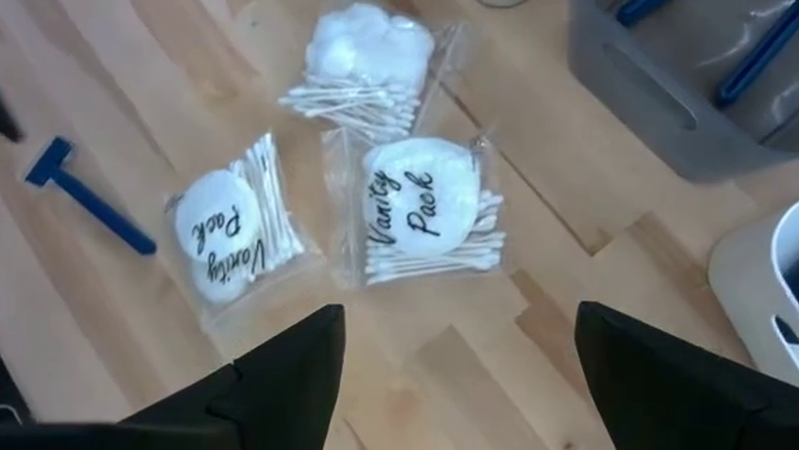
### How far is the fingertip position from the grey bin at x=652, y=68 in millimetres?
161

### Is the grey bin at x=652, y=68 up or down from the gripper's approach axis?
up

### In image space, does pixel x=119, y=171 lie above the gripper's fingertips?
yes

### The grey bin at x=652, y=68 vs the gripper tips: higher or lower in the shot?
higher

